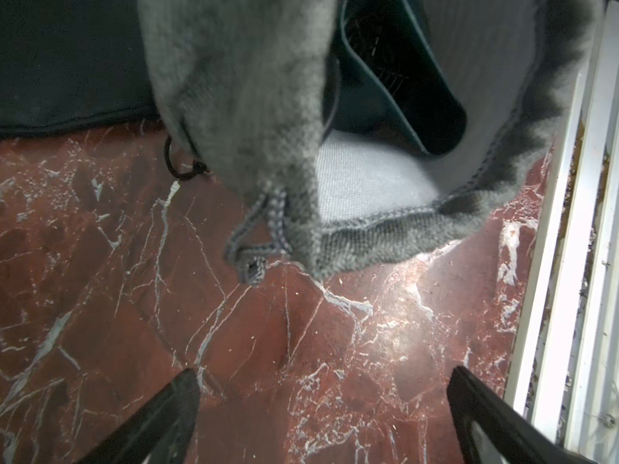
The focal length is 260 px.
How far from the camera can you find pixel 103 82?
0.212m

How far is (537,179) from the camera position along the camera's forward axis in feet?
0.750

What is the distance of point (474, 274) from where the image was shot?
0.706ft

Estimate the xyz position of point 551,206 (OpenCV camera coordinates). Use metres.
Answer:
(0.221, -0.022, 0.226)

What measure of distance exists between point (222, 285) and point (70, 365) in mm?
116

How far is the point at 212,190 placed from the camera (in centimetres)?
21.6

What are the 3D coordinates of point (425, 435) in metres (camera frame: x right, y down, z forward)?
(0.090, 0.148, 0.197)

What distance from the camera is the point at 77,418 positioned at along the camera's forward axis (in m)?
0.192

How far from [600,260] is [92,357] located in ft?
1.384

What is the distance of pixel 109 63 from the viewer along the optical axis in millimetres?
215

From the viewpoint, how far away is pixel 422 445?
0.644 feet

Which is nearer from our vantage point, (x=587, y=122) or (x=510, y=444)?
(x=510, y=444)

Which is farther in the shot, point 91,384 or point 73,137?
point 73,137

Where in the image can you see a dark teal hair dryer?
[395,84]

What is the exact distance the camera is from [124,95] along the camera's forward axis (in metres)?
0.210

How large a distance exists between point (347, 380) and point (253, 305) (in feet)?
0.298

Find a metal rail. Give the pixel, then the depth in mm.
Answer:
[597, 241], 221 mm

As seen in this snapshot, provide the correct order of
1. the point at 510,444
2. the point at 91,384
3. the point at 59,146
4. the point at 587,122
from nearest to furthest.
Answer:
the point at 510,444 → the point at 91,384 → the point at 59,146 → the point at 587,122

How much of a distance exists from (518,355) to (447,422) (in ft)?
0.261
